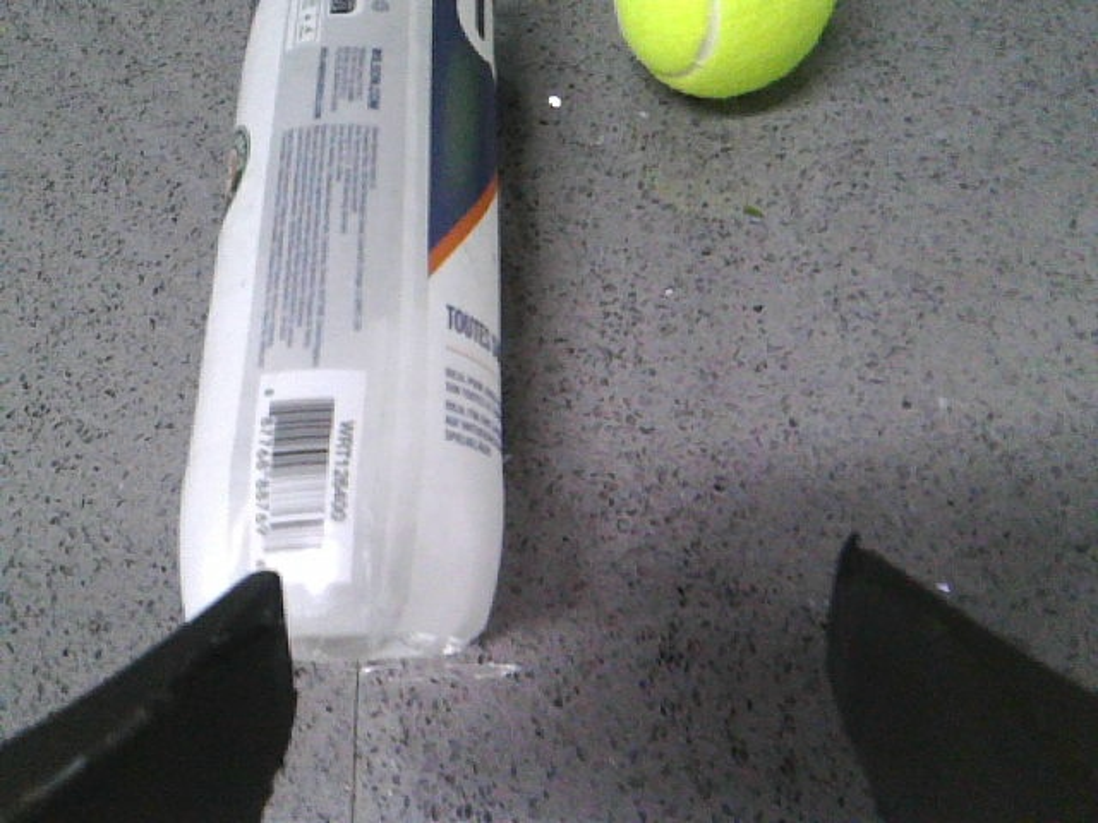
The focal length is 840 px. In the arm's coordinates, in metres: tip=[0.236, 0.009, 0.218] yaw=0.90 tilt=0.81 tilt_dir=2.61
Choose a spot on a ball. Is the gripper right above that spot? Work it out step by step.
Ball: pixel (707, 47)
Spot straight below the gripper: (630, 701)
Gap right in the picture ≈ 0.035 m
Gap up in the picture ≈ 0.172 m
Picture right, in the arm's axes = (cos(yaw), sin(yaw)) = (cos(0.90), sin(0.90)) = (0.622, 0.783)
Picture up, in the arm's axes = (-sin(yaw), cos(yaw)) = (-0.783, 0.622)
Move = gap right × picture right + gap up × picture up = 0.035 × (0.622, 0.783) + 0.172 × (-0.783, 0.622) = (-0.113, 0.134) m
Goal = tip + move = (0.236, 0.009) + (-0.113, 0.134) = (0.123, 0.143) m
Distance to move = √((-0.113)² + 0.134²) = 0.175 m
Lined up (within 0.02 m)? 0.175 ≥ 0.02, so no
